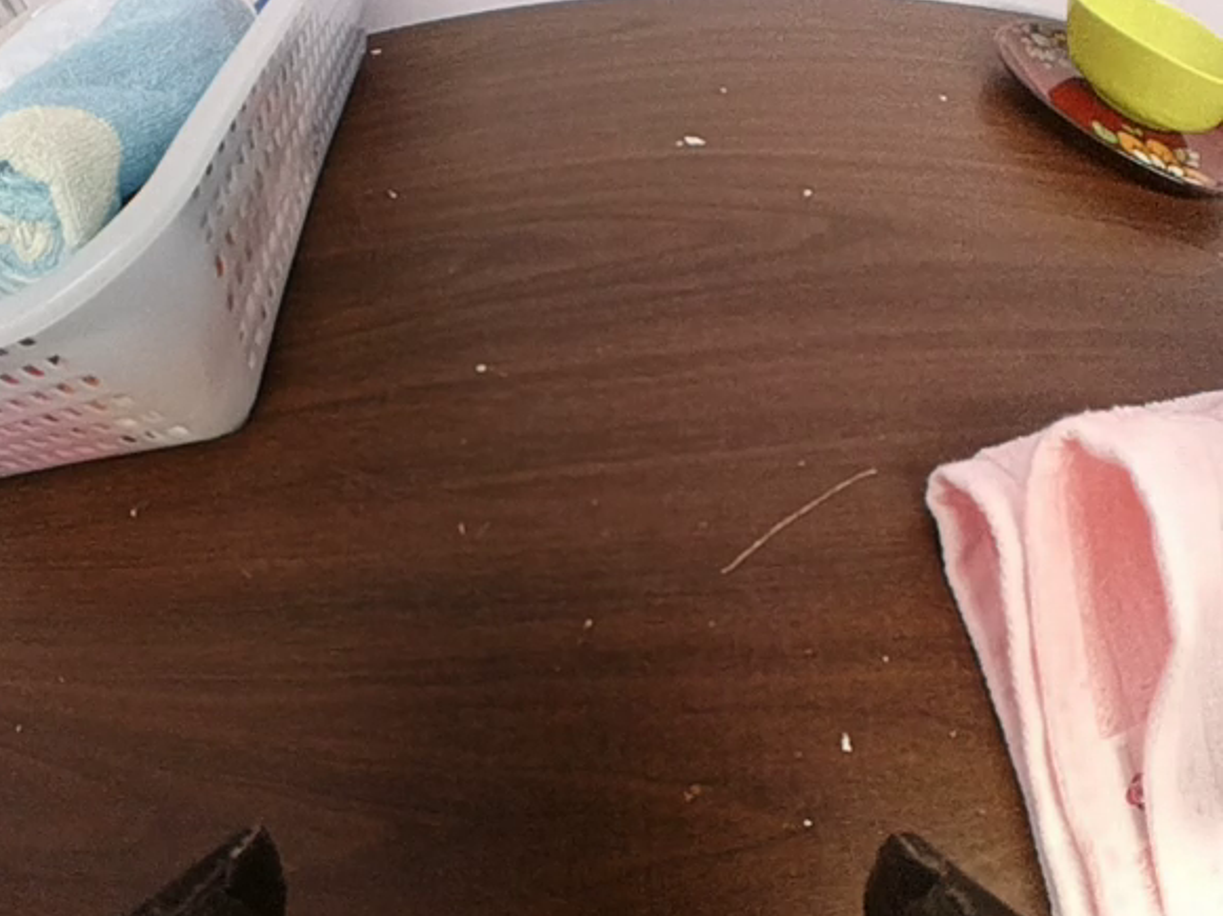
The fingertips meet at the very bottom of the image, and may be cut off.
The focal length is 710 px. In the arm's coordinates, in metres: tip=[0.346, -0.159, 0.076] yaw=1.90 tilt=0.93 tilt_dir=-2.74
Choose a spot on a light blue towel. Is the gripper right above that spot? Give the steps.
Light blue towel: pixel (66, 148)
Where the gripper would land: (601, 881)
Gap right in the image ≈ -0.110 m
Gap up in the image ≈ 0.132 m
Image right, in the arm's axes = (cos(yaw), sin(yaw)) = (cos(1.90), sin(1.90)) = (-0.323, 0.946)
Image up, in the arm's axes = (-sin(yaw), cos(yaw)) = (-0.946, -0.323)
Move = gap right × image right + gap up × image up = -0.110 × (-0.323, 0.946) + 0.132 × (-0.946, -0.323) = (-0.089, -0.147) m
New position = tip + move = (0.346, -0.159) + (-0.089, -0.147) = (0.257, -0.306) m
Distance to move = √((-0.089)² + (-0.147)²) = 0.172 m
Lined up (within 0.02 m)? 0.172 ≥ 0.02, so no
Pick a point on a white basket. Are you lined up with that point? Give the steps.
White basket: pixel (131, 350)
Where the gripper would land: (601, 881)
Gap right in the image ≈ -0.113 m
Gap up in the image ≈ 0.114 m
Image right, in the arm's axes = (cos(yaw), sin(yaw)) = (cos(1.90), sin(1.90)) = (-0.323, 0.946)
Image up, in the arm's axes = (-sin(yaw), cos(yaw)) = (-0.946, -0.323)
Move = gap right × image right + gap up × image up = -0.113 × (-0.323, 0.946) + 0.114 × (-0.946, -0.323) = (-0.071, -0.144) m
New position = tip + move = (0.346, -0.159) + (-0.071, -0.144) = (0.275, -0.303) m
Distance to move = √((-0.071)² + (-0.144)²) = 0.161 m
Lined up (within 0.02 m)? 0.161 ≥ 0.02, so no
